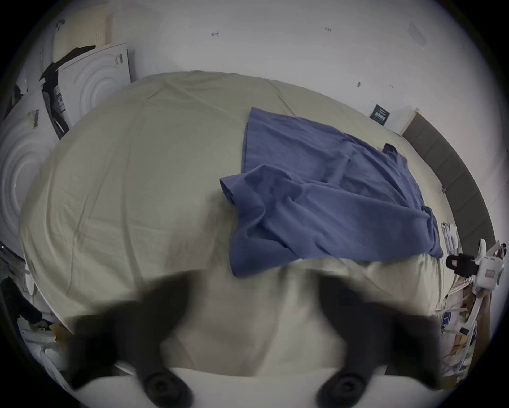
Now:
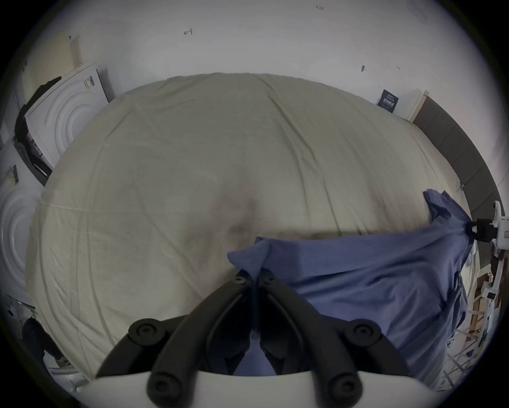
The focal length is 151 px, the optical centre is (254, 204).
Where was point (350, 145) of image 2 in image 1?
[335, 133]
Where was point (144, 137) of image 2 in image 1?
[183, 101]
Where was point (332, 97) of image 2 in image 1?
[327, 105]
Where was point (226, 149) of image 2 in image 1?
[249, 116]
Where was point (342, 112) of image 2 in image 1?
[332, 115]
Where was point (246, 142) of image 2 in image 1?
[263, 116]
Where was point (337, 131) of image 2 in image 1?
[326, 124]
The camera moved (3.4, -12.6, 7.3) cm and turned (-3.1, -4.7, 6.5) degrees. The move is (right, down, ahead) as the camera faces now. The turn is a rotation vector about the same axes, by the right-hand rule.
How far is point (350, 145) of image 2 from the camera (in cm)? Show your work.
Match in image 1: (335, 133)
Lens distortion: too large to triangulate
Depth by eye ≈ 25.8 cm
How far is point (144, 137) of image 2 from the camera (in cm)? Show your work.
Match in image 1: (183, 101)
Lens distortion: too large to triangulate
Depth by eye ≈ 22.9 cm
